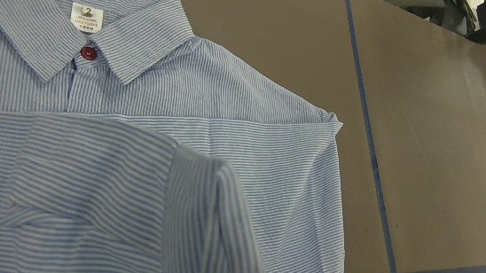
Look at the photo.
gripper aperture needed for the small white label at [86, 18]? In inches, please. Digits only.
1.0
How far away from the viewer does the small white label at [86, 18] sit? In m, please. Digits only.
0.352
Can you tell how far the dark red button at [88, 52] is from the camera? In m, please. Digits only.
0.339
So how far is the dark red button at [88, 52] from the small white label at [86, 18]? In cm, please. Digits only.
3.5
